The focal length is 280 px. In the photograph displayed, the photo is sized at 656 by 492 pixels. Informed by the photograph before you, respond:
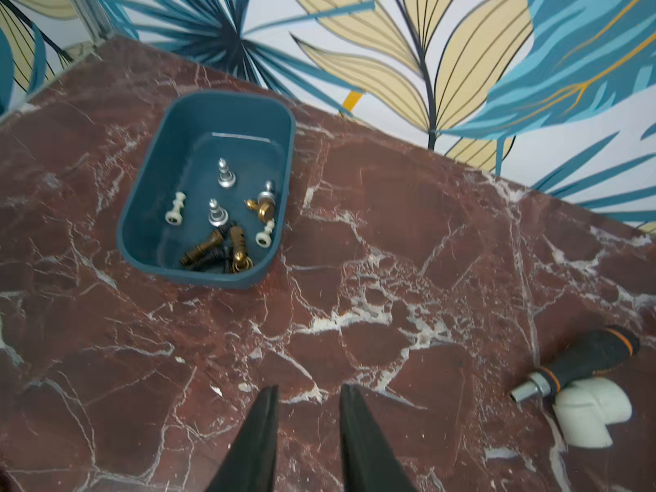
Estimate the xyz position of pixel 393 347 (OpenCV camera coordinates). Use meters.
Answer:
(0.072, 0.106, 0.318)

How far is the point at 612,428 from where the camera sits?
316 mm

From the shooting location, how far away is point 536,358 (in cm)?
33.6

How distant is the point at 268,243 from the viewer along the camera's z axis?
0.335m

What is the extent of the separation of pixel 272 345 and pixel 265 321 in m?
0.026

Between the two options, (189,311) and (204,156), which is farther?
(204,156)

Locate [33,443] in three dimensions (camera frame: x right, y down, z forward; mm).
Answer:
(-271, 169, 235)

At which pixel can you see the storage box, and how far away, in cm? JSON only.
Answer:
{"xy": [218, 277], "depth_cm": 25.6}

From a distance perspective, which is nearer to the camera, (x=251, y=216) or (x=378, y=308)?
(x=378, y=308)

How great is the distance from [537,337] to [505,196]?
0.623ft

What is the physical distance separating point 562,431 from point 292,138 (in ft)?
1.361

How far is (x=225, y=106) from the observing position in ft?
1.221

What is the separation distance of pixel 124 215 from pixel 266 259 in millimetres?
153

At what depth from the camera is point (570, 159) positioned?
42.0cm

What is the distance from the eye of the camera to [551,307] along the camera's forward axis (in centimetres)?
36.6

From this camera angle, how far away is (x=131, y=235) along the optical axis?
0.274m

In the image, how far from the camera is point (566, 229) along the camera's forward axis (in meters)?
0.421

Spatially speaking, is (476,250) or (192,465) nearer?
(192,465)
